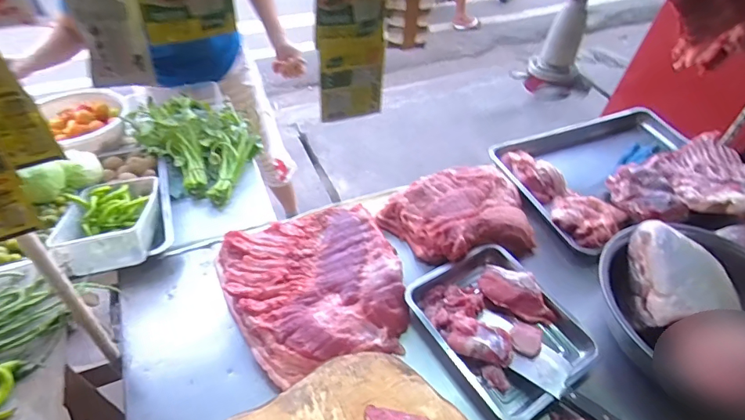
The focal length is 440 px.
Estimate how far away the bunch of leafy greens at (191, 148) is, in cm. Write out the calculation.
Endpoints: (132, 111), (224, 206)
Real size ≈ 33.8 cm
Size in pixels = √((224 − 132)² + (206 − 111)²) = 132 px
Depth = focal length × real size ÷ size in pixels = 440 × 33.8 ÷ 132 = 112.7 cm
